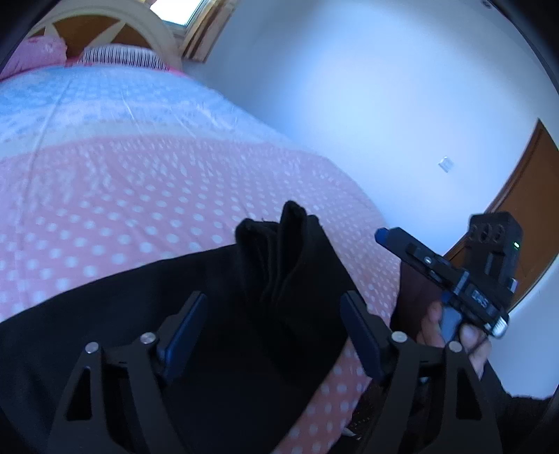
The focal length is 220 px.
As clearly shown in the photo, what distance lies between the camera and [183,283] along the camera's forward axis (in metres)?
0.15

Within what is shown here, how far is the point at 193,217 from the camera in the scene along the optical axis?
0.21 meters

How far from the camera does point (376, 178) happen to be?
1265 millimetres

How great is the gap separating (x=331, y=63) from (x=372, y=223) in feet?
5.13

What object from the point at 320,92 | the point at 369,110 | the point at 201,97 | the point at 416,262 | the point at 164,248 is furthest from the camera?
the point at 320,92

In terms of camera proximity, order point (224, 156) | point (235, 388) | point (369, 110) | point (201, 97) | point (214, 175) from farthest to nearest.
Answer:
1. point (369, 110)
2. point (201, 97)
3. point (224, 156)
4. point (214, 175)
5. point (235, 388)

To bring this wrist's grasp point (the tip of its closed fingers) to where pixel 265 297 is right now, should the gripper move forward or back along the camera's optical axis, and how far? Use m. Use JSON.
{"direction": "forward", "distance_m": 0.046}

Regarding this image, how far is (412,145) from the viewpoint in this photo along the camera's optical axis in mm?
1068

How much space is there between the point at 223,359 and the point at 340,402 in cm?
11.3

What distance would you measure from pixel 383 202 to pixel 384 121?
0.57 meters

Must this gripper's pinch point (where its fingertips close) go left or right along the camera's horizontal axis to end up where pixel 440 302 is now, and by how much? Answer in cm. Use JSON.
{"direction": "right", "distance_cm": 16.2}

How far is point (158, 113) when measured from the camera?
0.37 metres

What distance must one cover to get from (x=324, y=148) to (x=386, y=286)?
4.416 ft

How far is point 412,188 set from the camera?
1.13m

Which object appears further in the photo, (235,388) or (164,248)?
(164,248)

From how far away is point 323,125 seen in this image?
1398 mm

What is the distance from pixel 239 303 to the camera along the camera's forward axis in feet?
0.53

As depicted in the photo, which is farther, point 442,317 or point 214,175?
point 214,175

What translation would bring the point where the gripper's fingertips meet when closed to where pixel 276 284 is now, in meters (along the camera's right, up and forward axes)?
(0.004, -0.004, 0.053)

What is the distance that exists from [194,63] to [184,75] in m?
0.56

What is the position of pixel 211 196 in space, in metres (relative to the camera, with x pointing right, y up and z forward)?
(-0.074, 0.053, 0.250)

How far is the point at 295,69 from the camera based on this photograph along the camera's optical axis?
4.529 ft

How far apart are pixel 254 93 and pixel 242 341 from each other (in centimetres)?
206.6

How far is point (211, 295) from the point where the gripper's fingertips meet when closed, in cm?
5.2

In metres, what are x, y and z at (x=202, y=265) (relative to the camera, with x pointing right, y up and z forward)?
(-0.056, -0.021, 0.167)

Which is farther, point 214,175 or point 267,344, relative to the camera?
point 214,175

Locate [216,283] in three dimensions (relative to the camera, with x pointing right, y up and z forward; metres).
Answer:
(-0.044, -0.035, 0.163)
